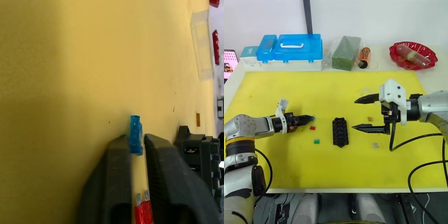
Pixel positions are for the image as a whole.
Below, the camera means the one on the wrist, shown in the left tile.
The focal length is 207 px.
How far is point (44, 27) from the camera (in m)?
0.065
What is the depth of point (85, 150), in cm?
7.7
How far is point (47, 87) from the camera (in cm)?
6.5
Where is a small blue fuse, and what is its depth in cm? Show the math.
Position in the image: (136, 135)
Endpoints: (136, 115), (136, 154)
Span in pixels = 154 - 115 = 39 px
Actual span ≈ 2.0 cm
Distance = focal length · actual span / span in pixels = 207 · 2.0 / 39 = 10.6 cm
